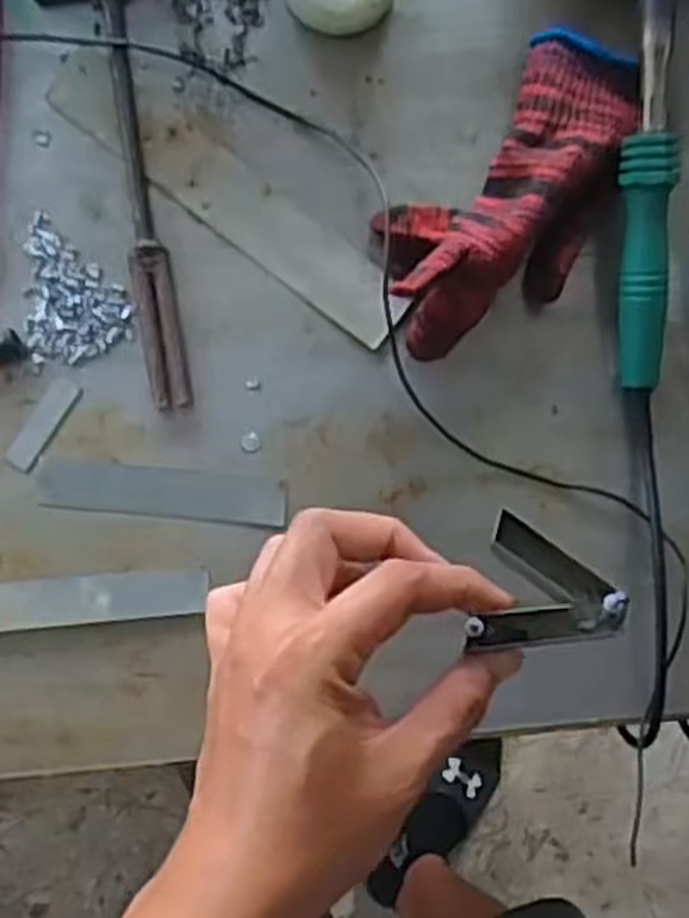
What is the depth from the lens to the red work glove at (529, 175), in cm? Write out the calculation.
Edge pixels: (637, 61), (405, 338)
Physical size parallel to the image plane: about 18.9 cm
Size in the image = sqrt((637 - 405)^2 + (338 - 61)^2) = 361 px
Focal length: about 1010 px
Distance = focal length * physical size / size in the image = 1010 * 18.9 / 361 = 52.9 cm
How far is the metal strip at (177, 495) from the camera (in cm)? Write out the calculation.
Edge pixels: (37, 479), (286, 505)
Physical size parallel to the image plane: about 13.3 cm
Size in the image = sqrt((286 - 37)^2 + (505 - 479)^2) = 250 px
Distance = focal length * physical size / size in the image = 1010 * 13.3 / 250 = 53.7 cm
